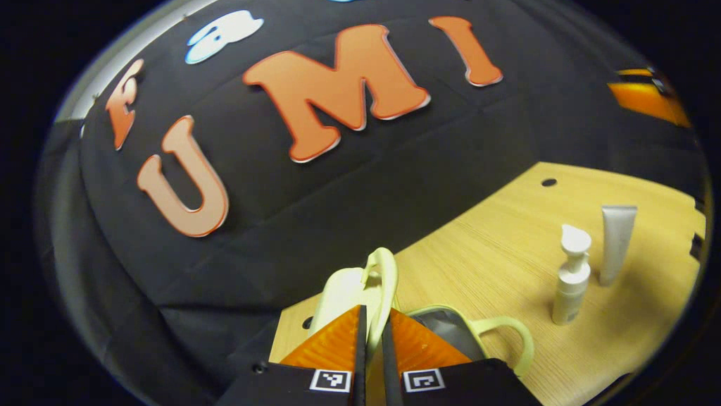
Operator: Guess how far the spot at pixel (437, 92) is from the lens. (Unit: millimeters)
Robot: It's about 508 mm away.
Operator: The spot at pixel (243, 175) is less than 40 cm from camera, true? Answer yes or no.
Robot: no
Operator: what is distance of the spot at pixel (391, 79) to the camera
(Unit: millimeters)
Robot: About 483 mm.
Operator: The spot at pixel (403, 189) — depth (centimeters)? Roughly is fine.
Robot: Close to 59 cm.
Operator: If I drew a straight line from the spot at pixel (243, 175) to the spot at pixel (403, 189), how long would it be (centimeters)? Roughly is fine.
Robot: They're about 42 cm apart.
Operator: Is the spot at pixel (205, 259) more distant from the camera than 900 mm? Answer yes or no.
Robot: no
